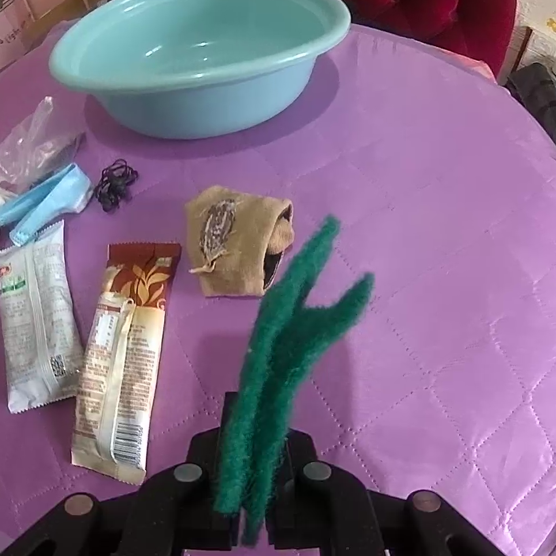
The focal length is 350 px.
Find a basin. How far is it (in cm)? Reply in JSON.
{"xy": [198, 79], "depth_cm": 18.2}
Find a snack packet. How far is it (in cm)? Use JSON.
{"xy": [120, 348], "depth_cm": 21.0}
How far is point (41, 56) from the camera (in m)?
0.372
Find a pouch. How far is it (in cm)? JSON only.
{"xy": [235, 245], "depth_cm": 20.3}
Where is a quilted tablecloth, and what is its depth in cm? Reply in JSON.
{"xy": [457, 233], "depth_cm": 23.2}
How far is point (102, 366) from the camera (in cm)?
20.7
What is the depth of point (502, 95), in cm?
29.3
